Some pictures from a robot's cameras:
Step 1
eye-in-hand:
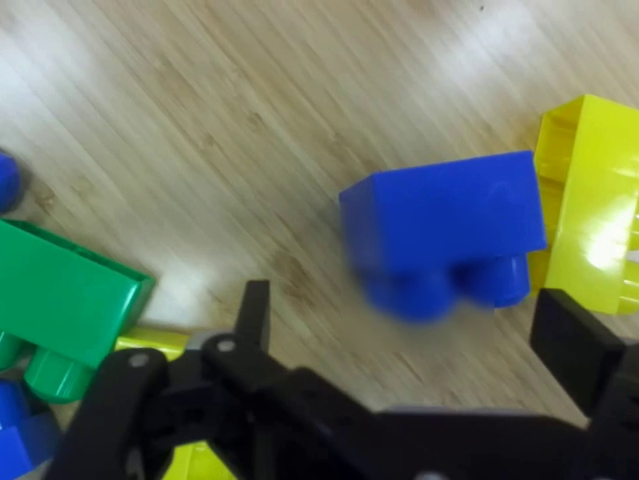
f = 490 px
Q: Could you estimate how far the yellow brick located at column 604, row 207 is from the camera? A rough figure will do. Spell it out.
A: Two hundred twenty-two millimetres.
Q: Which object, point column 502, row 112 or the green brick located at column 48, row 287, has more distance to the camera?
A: Point column 502, row 112.
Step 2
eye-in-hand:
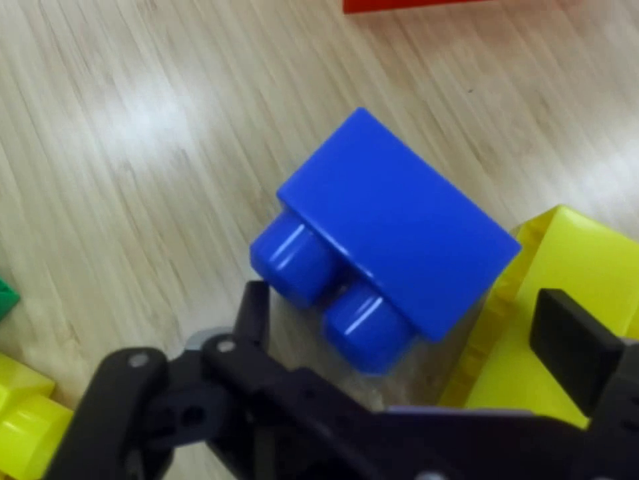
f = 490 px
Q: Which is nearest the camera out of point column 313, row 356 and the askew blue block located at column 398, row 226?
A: The askew blue block located at column 398, row 226.
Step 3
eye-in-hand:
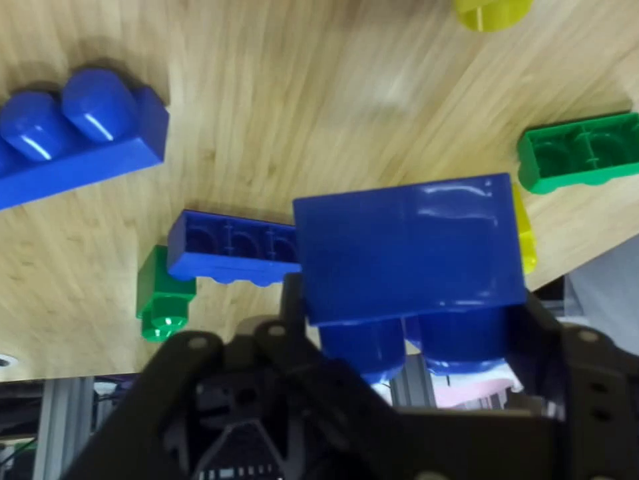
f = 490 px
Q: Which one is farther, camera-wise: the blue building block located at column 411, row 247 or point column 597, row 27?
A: Point column 597, row 27.
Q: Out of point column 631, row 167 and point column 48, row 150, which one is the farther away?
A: Point column 631, row 167.
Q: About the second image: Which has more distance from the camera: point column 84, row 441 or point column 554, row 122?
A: Point column 554, row 122.
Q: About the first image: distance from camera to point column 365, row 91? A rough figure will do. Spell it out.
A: Two hundred thirty-six millimetres.
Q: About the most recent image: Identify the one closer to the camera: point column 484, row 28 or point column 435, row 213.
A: Point column 435, row 213.
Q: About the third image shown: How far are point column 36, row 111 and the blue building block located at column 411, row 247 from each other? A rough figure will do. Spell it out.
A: One hundred fifty-four millimetres.
